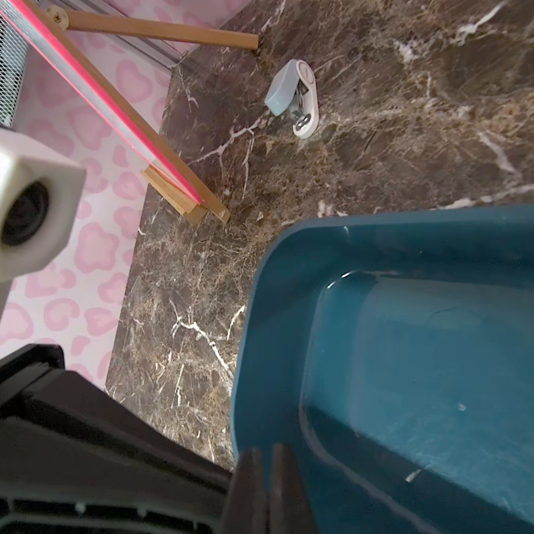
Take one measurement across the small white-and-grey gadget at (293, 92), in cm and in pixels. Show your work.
Physical span ≈ 5.3 cm
Edges: (275, 74), (319, 118)
Span in pixels = sqrt((319 - 275)^2 + (118 - 74)^2) = 62 px
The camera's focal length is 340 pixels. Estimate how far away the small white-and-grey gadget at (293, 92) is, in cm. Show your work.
Distance from the camera = focal length * physical span / span in pixels = 340 * 5.3 / 62 = 29.1 cm
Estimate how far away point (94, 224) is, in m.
0.657
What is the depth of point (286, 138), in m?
0.356
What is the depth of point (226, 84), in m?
0.484
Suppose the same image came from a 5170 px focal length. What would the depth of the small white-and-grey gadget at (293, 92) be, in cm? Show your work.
Distance from the camera = focal length * physical span / span in pixels = 5170 * 5.3 / 62 = 442.0 cm
